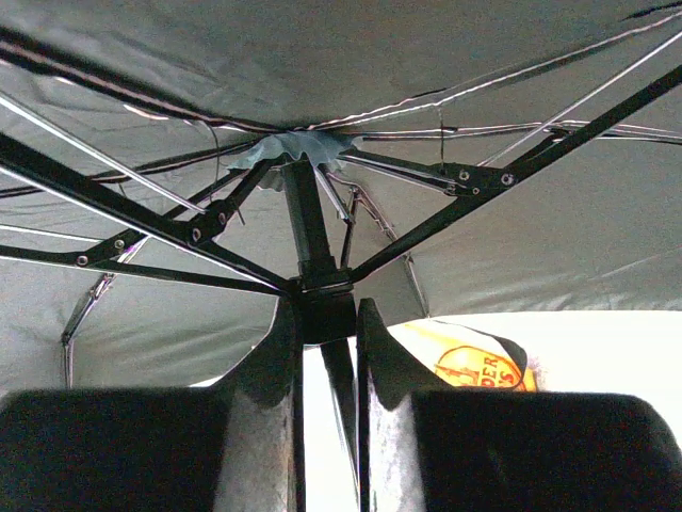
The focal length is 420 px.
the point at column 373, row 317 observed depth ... 4.6 inches.
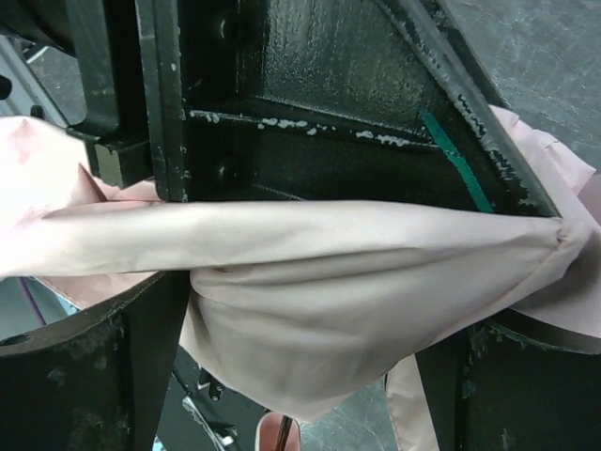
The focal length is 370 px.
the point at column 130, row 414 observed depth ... 3.8 inches.
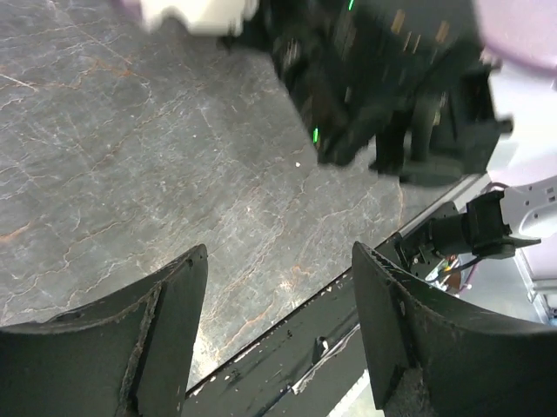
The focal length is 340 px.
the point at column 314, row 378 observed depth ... 14.7 inches.
